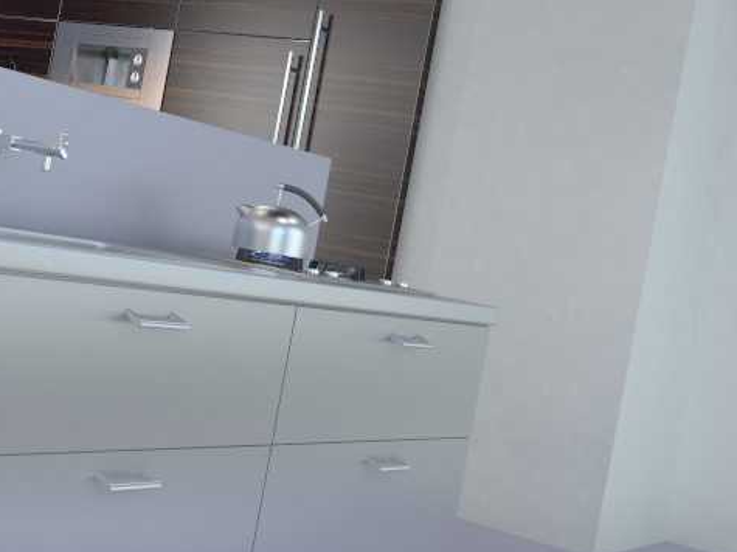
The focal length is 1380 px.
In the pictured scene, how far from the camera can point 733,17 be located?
5.75 meters

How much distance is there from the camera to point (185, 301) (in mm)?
3044

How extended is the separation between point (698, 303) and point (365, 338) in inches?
105

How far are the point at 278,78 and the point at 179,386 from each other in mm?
3392

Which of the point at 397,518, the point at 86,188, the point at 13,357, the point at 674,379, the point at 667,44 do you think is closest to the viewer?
the point at 13,357

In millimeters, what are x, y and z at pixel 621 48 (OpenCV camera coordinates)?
(994, -898, 5499)

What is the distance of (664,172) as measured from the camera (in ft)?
17.7

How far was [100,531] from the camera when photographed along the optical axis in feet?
9.60

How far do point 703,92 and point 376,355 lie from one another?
243 centimetres

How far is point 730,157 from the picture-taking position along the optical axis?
6012 millimetres

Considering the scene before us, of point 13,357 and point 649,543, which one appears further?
point 649,543

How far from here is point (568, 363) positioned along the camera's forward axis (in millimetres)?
5512

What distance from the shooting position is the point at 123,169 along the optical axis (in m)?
3.83

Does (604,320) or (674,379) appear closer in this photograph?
(604,320)

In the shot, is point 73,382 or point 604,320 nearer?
point 73,382

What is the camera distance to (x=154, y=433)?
9.94 feet

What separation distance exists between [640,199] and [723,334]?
0.99 meters

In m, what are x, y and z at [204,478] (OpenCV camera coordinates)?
(-0.39, 0.47, 3.21)

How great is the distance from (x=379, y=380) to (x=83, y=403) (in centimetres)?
119

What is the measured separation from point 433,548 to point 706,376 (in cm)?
226

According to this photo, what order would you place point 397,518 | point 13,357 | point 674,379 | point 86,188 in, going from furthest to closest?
point 674,379
point 397,518
point 86,188
point 13,357

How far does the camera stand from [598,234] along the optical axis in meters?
5.49

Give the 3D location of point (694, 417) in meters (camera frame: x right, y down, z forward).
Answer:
(1.41, 0.62, 6.12)
